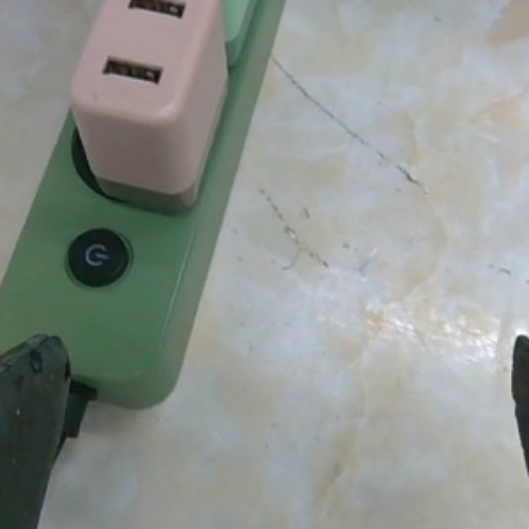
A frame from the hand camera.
Prompt: Which vertical rule-of-thirds line is the power button seen at (99, 248) farther from: left or right?
Response: Right.

Prompt: To move the green power strip farther from the middle of the picture, which way would it have to go, right or left?
Response: Left.

